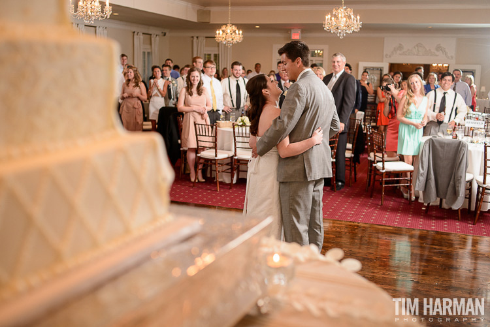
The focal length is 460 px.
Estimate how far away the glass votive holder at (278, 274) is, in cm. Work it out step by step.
Opposite edges: (277, 252), (277, 294)
Actual size ~ 13.1 cm
Apparent size = 294 - 252 = 42 px
Depth = focal length * actual size / apparent size = 460 * 13.1 / 42 = 143.5 cm
